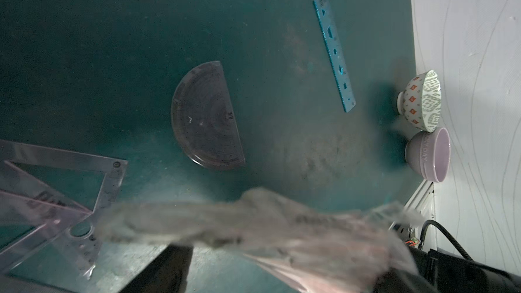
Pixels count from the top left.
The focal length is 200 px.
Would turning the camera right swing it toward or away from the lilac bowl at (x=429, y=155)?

Toward

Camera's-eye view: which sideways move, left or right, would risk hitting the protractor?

Left

